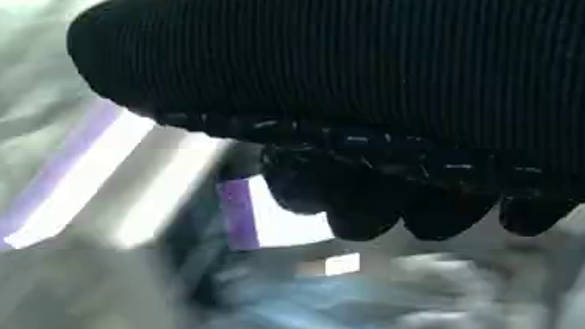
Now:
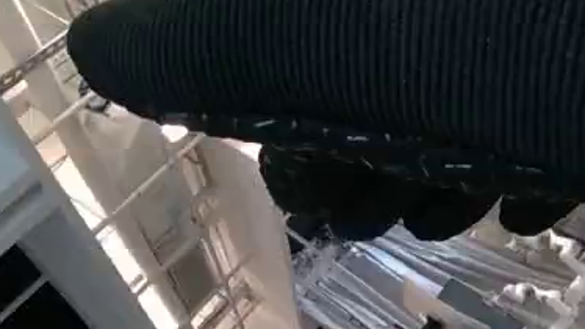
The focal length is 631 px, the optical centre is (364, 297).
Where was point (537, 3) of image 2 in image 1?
on the gripper
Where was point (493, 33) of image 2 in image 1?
on the gripper
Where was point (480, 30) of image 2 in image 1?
on the gripper
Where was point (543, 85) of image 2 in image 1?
on the gripper
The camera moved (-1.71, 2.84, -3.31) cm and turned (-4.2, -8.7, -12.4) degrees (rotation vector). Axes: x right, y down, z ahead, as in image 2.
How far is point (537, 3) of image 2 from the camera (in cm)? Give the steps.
Match in image 1: it moves with the camera, so can't triangulate
Estimated depth ~ 6.5 cm
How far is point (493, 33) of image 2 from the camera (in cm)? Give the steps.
Match in image 1: it moves with the camera, so can't triangulate
Estimated depth ~ 6.7 cm
